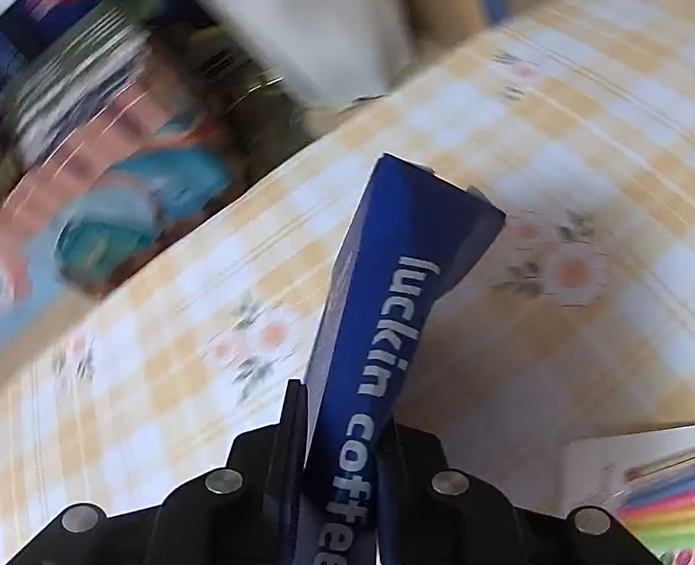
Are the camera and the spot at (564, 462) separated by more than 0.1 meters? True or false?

true

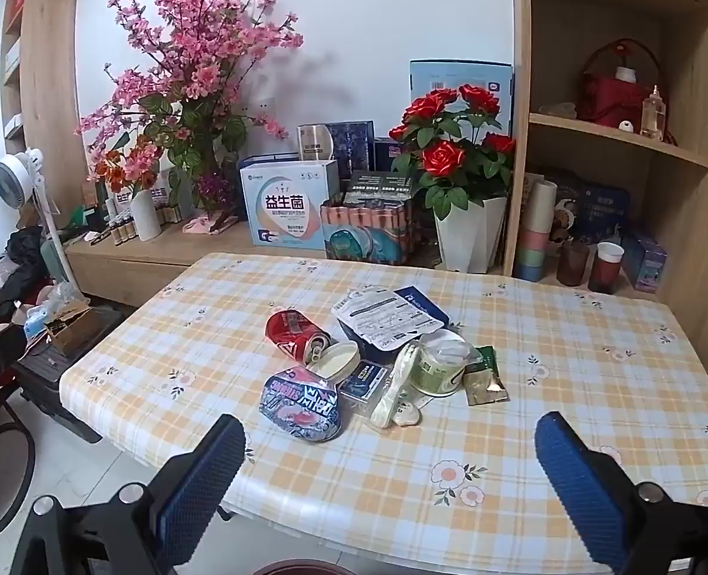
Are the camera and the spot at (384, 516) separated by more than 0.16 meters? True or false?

true

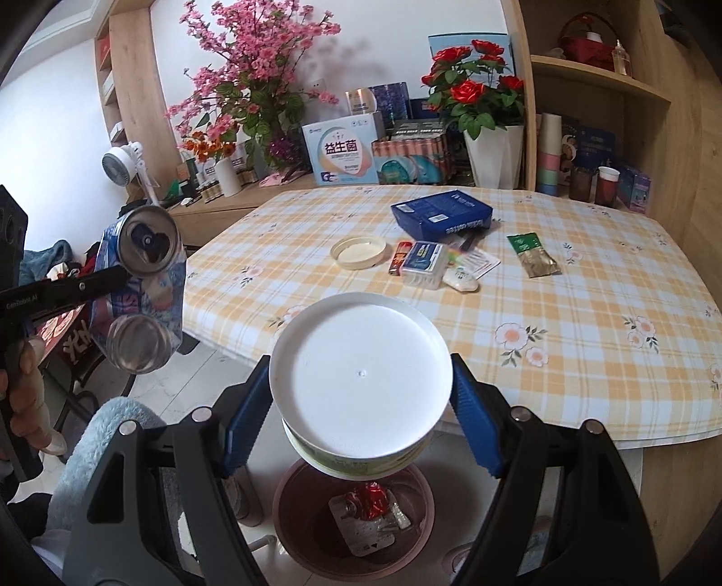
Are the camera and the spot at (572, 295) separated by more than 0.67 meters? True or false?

false

